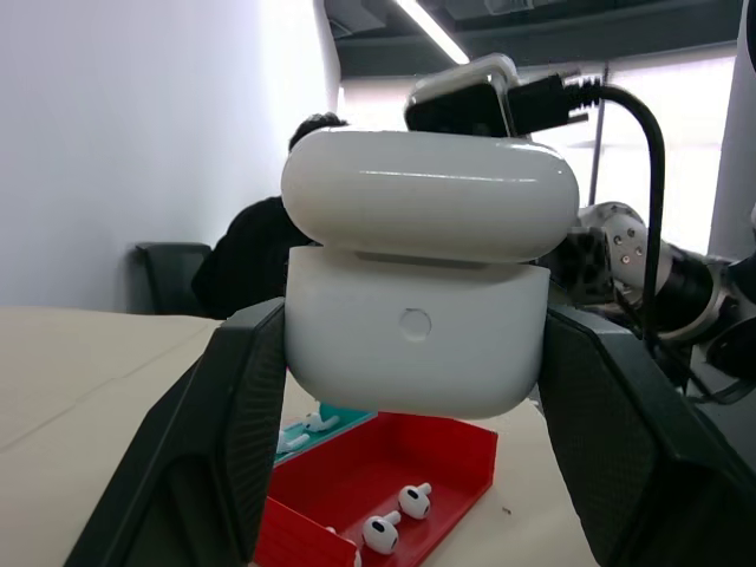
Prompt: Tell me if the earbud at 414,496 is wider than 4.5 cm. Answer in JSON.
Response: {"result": false}

